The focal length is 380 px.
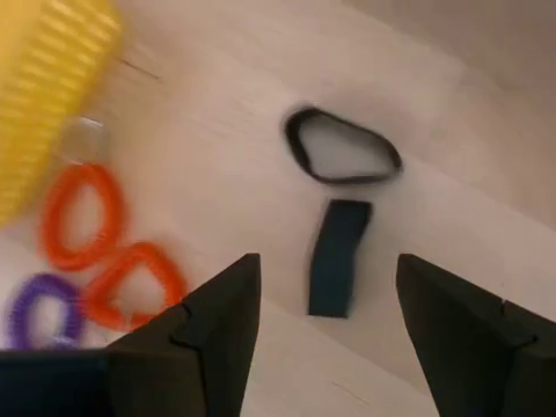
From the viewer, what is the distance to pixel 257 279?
9.5cm

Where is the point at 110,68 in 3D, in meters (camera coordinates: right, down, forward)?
(-0.085, -0.071, 0.196)

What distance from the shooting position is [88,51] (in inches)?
7.03

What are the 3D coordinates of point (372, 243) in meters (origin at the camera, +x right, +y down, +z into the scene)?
(0.044, 0.016, 0.172)

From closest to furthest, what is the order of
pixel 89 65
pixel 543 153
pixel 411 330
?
pixel 411 330 < pixel 543 153 < pixel 89 65

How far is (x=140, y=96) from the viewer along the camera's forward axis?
0.193 meters

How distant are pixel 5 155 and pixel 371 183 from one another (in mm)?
162

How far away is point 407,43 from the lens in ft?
0.549

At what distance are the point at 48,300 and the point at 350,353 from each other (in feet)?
0.523

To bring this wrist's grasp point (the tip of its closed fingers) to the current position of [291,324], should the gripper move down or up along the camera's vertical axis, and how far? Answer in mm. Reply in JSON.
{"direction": "down", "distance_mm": 38}

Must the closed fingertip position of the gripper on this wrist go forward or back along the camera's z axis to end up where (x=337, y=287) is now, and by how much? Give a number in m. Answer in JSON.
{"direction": "forward", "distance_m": 0.064}

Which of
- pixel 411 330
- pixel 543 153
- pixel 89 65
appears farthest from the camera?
pixel 89 65

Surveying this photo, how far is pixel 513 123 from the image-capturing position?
0.522 feet

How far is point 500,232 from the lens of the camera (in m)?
0.161

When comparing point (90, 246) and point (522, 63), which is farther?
point (90, 246)

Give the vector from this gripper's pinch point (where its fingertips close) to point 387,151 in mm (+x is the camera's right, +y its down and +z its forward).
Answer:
(33, -44, 61)

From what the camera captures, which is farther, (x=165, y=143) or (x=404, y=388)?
(x=165, y=143)

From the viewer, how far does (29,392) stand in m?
0.036

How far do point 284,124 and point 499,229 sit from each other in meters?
0.109

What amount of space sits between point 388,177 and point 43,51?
0.504 feet

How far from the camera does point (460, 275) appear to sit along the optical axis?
164 mm

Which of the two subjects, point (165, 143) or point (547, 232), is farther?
point (165, 143)

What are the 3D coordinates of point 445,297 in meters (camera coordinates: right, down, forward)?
(0.035, 0.019, 0.077)

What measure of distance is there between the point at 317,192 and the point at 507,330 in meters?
0.120

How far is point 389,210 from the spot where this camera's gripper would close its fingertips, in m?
0.073

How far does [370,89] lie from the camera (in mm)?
171

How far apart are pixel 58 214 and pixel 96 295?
47 mm
